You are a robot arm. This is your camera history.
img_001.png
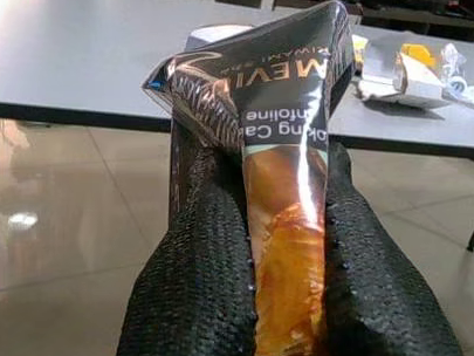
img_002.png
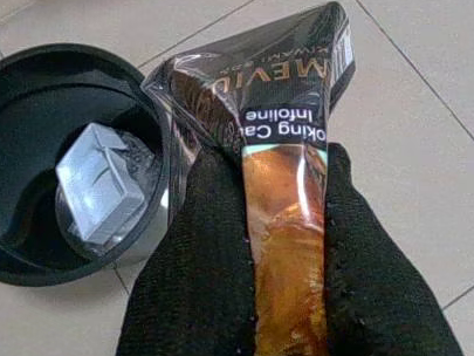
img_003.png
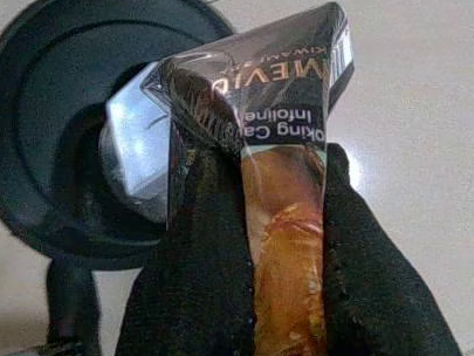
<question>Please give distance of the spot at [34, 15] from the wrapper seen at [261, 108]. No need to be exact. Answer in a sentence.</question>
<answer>The actual distance between the spot at [34, 15] and the wrapper seen at [261, 108] is close to 388 millimeters.</answer>
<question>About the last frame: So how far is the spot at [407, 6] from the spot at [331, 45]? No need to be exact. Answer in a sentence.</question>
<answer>The Euclidean distance from the spot at [407, 6] to the spot at [331, 45] measures 601 millimeters.</answer>
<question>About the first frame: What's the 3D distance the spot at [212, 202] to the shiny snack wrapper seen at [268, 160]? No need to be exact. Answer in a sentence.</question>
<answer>The distance of the spot at [212, 202] from the shiny snack wrapper seen at [268, 160] is about 11 millimeters.</answer>
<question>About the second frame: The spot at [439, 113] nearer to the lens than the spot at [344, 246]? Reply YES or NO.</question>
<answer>NO</answer>
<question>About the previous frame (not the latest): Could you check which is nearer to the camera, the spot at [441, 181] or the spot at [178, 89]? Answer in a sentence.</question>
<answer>Of the two, the spot at [441, 181] and the spot at [178, 89], the one nearest the camera is the spot at [178, 89].</answer>
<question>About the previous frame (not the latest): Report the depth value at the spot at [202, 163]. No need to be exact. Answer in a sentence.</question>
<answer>The estimated depth of the spot at [202, 163] from the camera is 85 millimeters.</answer>
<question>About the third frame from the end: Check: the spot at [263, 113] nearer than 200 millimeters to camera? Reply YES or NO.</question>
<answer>YES</answer>
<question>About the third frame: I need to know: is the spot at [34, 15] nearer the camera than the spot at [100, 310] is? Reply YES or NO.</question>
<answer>YES</answer>
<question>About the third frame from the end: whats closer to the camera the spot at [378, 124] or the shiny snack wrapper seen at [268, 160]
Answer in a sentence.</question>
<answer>Between the spot at [378, 124] and the shiny snack wrapper seen at [268, 160], the one that comes first in depth is the shiny snack wrapper seen at [268, 160].</answer>
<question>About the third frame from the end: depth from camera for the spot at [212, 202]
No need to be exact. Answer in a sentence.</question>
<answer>The z-distance from the camera to the spot at [212, 202] is 70 millimeters.</answer>
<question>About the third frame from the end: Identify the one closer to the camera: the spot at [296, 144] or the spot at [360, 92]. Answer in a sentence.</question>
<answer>Of the spot at [296, 144] and the spot at [360, 92], the lower depth value goes to the spot at [296, 144].</answer>
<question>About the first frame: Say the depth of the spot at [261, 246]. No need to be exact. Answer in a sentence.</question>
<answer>The spot at [261, 246] lies at roughly 66 millimeters from the camera.</answer>
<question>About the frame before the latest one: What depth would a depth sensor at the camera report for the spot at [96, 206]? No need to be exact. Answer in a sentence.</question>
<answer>The spot at [96, 206] sits 632 millimeters from the camera.</answer>
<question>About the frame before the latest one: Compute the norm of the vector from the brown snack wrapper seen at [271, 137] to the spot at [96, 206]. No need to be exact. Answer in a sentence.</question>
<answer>distance from the brown snack wrapper seen at [271, 137] to the spot at [96, 206] is roughly 591 millimeters</answer>
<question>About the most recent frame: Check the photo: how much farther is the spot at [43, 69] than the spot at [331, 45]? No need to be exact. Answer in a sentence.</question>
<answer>Behind the spot at [331, 45], at a greater camera distance, sits the spot at [43, 69], by 355 millimeters.</answer>
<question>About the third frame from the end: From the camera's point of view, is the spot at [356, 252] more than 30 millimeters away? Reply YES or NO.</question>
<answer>YES</answer>
